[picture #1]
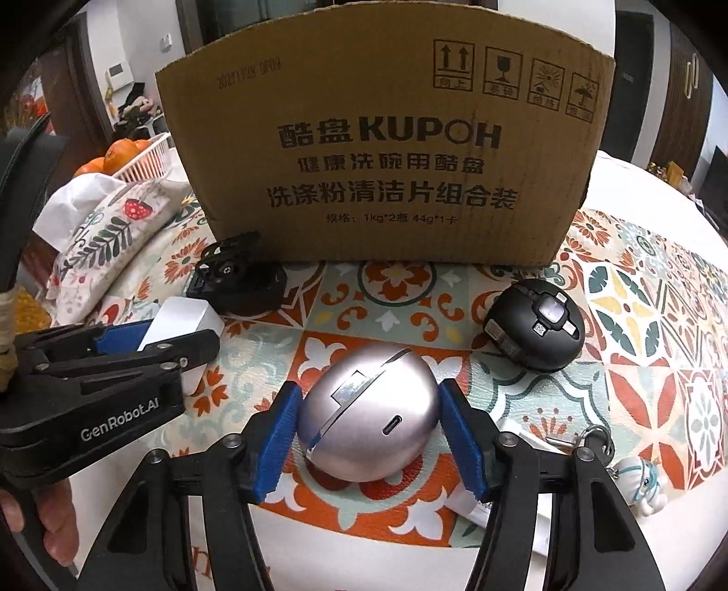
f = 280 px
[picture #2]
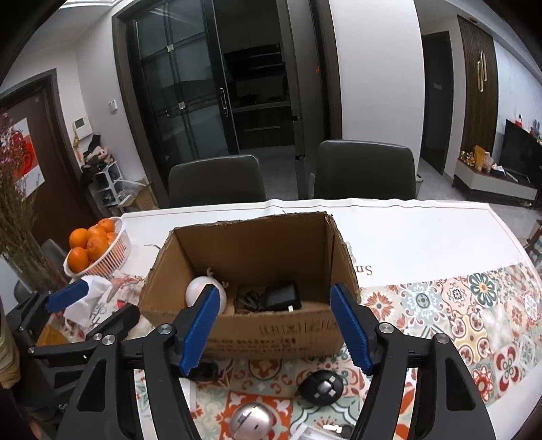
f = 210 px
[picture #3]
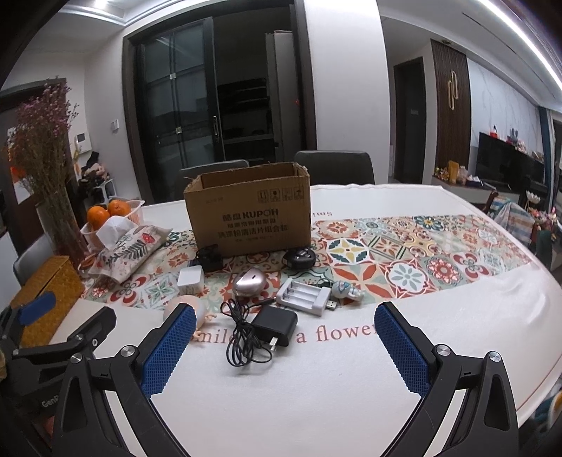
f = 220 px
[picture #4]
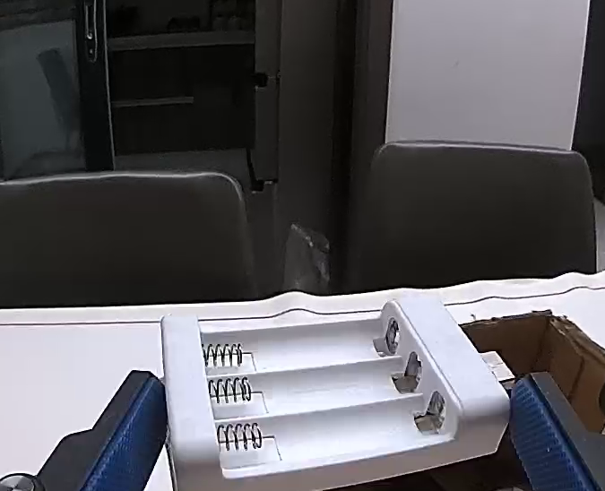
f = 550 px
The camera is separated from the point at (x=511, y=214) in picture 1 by 130 mm.
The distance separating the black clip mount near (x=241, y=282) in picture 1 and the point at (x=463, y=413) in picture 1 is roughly 130 mm.
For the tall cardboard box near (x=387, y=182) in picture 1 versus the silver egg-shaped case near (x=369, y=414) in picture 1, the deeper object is the tall cardboard box.
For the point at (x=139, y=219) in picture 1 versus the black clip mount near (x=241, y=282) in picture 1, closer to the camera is the black clip mount near (x=241, y=282) in picture 1.
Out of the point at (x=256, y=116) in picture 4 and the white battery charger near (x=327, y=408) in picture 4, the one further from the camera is the point at (x=256, y=116) in picture 4.
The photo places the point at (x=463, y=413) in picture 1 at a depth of 89 mm.
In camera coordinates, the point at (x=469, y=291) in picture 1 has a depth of 160 mm.
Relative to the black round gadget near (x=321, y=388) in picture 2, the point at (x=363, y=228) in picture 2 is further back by 253 mm.
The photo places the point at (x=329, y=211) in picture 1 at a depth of 142 mm.
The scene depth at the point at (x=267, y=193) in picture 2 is 2020 mm.
